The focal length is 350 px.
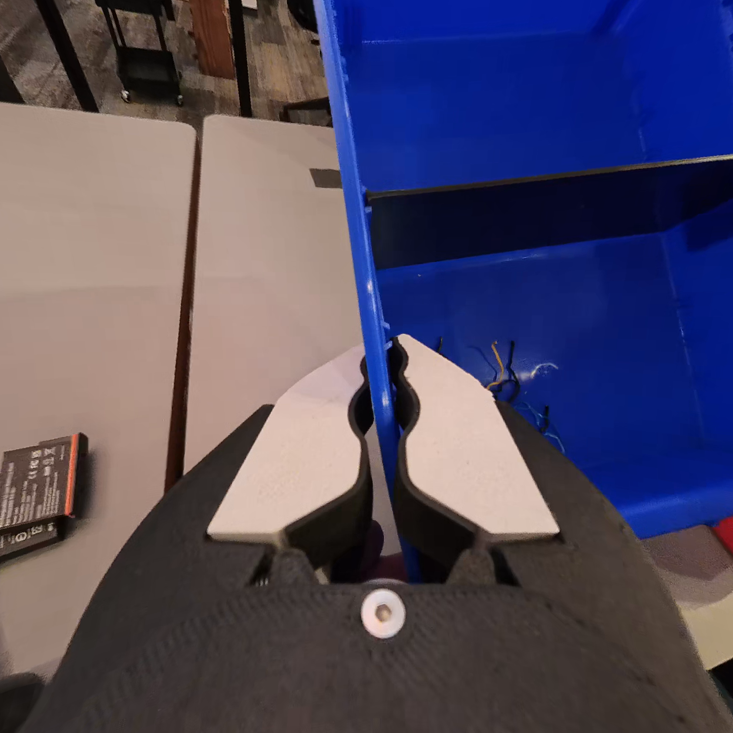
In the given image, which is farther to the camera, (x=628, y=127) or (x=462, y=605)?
(x=628, y=127)

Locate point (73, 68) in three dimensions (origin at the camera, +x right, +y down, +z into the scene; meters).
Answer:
(-0.982, -1.010, 1.257)

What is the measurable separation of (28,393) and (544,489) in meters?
0.357

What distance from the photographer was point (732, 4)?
0.510 ft

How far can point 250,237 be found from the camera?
1.344 ft

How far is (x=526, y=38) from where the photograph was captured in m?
0.202

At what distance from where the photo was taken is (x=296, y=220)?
17.30 inches

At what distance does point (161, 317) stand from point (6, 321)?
4.44 inches

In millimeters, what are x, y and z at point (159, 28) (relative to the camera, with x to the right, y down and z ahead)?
(-963, -1598, 1732)

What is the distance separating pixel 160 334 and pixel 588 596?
354 millimetres

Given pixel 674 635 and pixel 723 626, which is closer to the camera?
pixel 674 635

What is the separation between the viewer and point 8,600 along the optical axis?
0.695ft

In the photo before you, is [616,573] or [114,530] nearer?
[616,573]

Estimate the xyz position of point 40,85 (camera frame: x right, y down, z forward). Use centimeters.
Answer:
(-157.0, -136.7, 181.4)

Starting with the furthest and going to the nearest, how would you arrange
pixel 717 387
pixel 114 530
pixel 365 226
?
1. pixel 114 530
2. pixel 717 387
3. pixel 365 226

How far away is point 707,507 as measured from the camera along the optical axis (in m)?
0.140

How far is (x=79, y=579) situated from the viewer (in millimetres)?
222

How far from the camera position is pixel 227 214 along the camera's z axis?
0.425 meters

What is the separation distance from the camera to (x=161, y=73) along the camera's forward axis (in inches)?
74.58

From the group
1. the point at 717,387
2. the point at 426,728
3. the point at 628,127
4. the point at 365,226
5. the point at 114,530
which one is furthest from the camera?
the point at 114,530

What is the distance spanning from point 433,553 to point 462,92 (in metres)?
0.237

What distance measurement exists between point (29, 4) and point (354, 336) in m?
3.633

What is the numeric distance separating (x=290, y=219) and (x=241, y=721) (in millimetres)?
462
